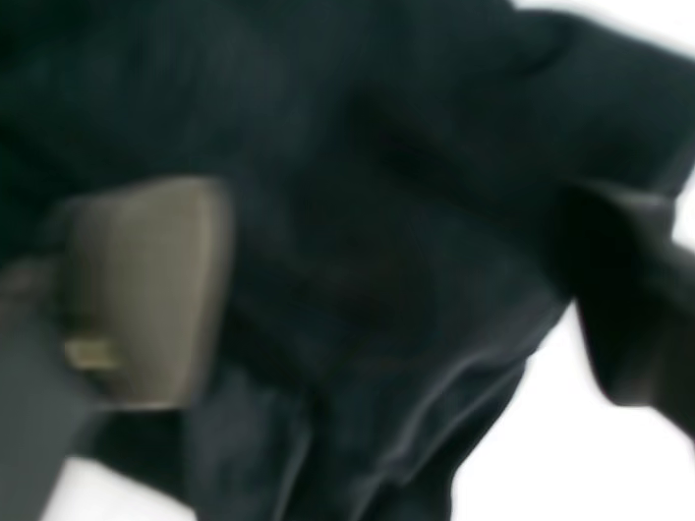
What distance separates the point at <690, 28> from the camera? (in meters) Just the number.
0.211
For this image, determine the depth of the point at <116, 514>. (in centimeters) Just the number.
25.3
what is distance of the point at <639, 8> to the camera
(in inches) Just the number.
8.4
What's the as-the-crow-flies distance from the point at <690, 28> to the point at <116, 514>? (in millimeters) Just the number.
327
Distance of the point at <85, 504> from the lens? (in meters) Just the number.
0.255
